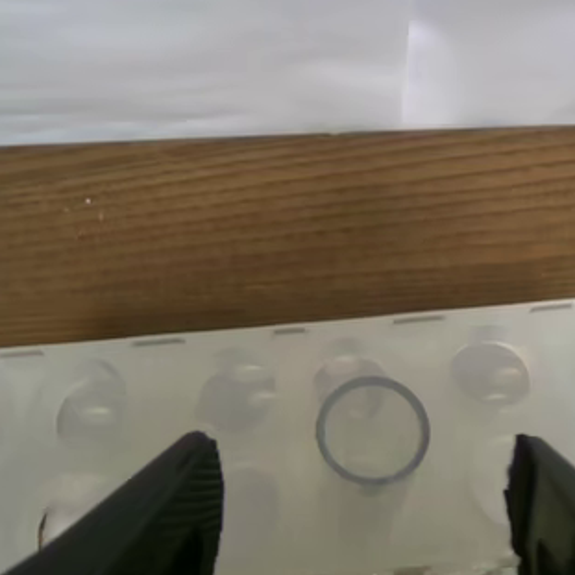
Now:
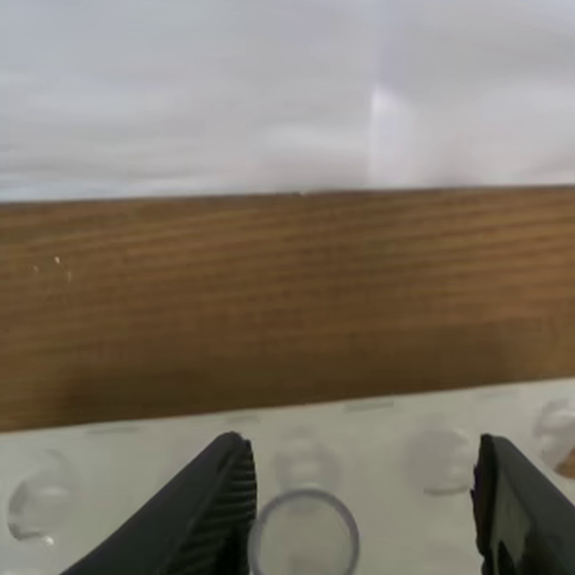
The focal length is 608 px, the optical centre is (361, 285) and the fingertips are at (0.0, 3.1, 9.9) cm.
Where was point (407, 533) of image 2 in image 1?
[462, 438]
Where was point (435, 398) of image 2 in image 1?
[486, 311]
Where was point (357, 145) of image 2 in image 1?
[390, 83]
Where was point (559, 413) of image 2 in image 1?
out of view
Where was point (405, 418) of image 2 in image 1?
[455, 331]
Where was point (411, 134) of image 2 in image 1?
[445, 71]
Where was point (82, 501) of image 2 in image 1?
[129, 415]
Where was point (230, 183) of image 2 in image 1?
[259, 124]
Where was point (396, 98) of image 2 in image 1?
[430, 33]
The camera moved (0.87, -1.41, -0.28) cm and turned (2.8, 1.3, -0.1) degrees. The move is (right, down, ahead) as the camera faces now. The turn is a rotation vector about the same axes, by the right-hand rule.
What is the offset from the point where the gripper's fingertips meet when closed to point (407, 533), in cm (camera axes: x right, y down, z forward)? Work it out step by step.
Same point in image 1: (462, 438)
Lens distortion: small
With the camera's turn undone = (462, 438) rotated by (-2.8, -1.3, 0.1) degrees = (449, 470)
Disparity in y = 470 − 533 = -63 px
Pixels from centre = 470 − 285 = 185 px
Depth = (focal length × move down − pixels from centre × move ahead) / disparity = (608 × (-1.41) − 185 × (-0.28)) / (-63) = (-857.28 − (-51.8)) / (-63) = -805.48 / (-63) = 12.8 cm
Right of the camera = (x − centre x) × depth / focal length = (407 − 361) × 12.8 / 608 = 1.0 cm
Down from the camera = (y − centre y) × depth / focal length = (533 − 285) × 12.8 / 608 = 5.2 cm
Offset = (right, down, depth) − fingertips = (1.0, 5.2, 12.8) − (0.0, 3.1, 9.9) = (1.0, 2.1, 2.9) cm
Is that point where the fingertips would close? no
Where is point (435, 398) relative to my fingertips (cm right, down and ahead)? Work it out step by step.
Same point in image 1: (486, 311)
Lens distortion: small
With the camera's turn undone = (486, 311) rotated by (-2.8, -1.3, 0.1) degrees = (472, 341)
Disparity in y = 341 − 398 = -57 px
Pixels from centre = 341 − 285 = 56 px
Depth = (focal length × move down − pixels from centre × move ahead) / disparity = (608 × (-1.41) − 56 × (-0.28)) / (-57) = (-857.28 − (-15.68)) / (-57) = -841.6 / (-57) = 14.8 cm
Right of the camera = (x − centre x) × depth / focal length = (435 − 361) × 14.8 / 608 = 1.8 cm
Down from the camera = (y − centre y) × depth / focal length = (398 − 285) × 14.8 / 608 = 2.8 cm
Offset = (right, down, depth) − fingertips = (1.8, 2.8, 14.8) − (0.0, 3.1, 9.9) = (1.8, -0.3, 4.9) cm
Is that point where the fingertips would close? no
